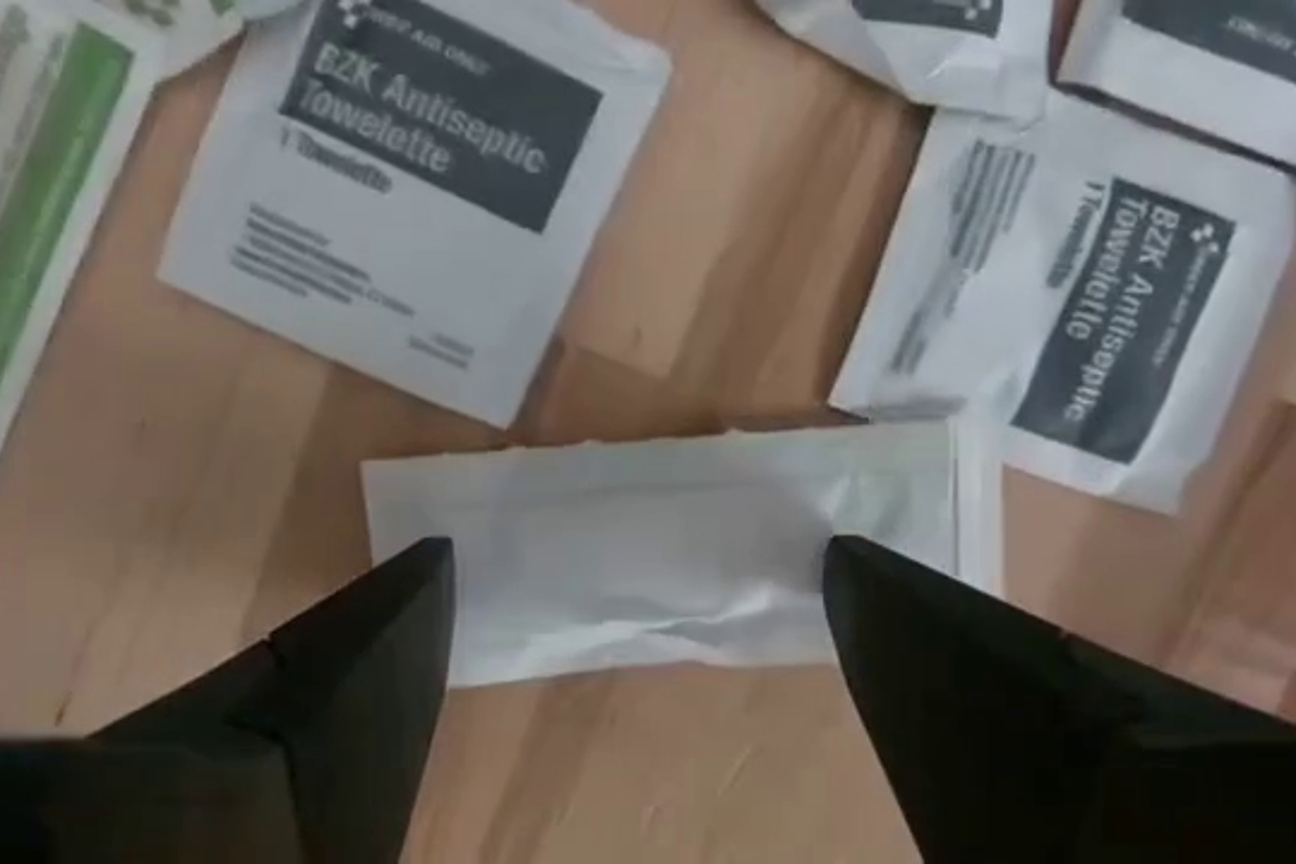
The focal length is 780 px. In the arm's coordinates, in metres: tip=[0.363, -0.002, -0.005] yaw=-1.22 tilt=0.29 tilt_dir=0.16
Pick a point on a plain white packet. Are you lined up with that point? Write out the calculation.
Plain white packet: at (663, 550)
Going straight down, the gripper lands at: (648, 559)
Offset right in the image ≈ 0.003 m
Offset up in the image ≈ 0.001 m
Image right, in the arm's axes = (cos(yaw), sin(yaw)) = (cos(-1.22), sin(-1.22)) = (0.344, -0.939)
Image up, in the arm's axes = (-sin(yaw), cos(yaw)) = (0.939, 0.344)
Move = offset right × image right + offset up × image up = 0.003 × (0.344, -0.939) + 0.001 × (0.939, 0.344) = (0.002, -0.002) m
Target = tip + move = (0.363, -0.002) + (0.002, -0.002) = (0.365, -0.004) m
Length of the move = √(0.002² + (-0.002)²) = 0.003 m
Lined up (within 0.02 m)? 0.003 < 0.02, so yes
